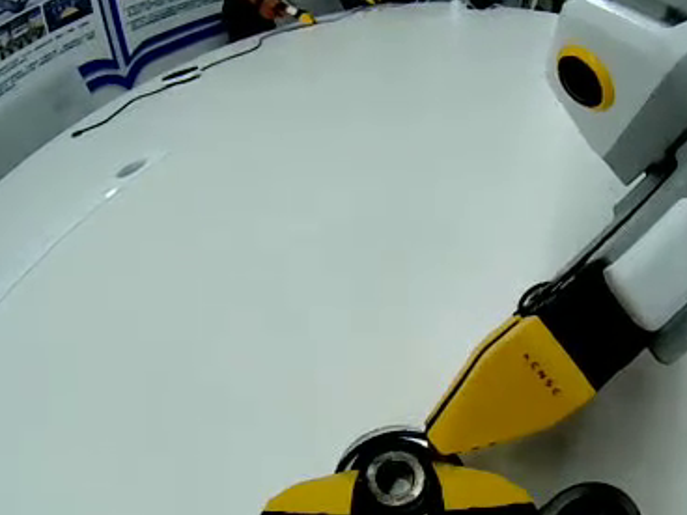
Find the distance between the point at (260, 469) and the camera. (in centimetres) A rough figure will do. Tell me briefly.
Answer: The depth is 14 cm.
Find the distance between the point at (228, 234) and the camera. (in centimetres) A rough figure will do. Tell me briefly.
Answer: It's about 27 cm away.
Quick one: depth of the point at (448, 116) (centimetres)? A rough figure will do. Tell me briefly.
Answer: Roughly 37 cm from the viewpoint.
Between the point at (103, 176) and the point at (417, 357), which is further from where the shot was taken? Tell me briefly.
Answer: I think the point at (103, 176).
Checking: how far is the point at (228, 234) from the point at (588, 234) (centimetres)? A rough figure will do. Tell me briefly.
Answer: Just about 24 cm.
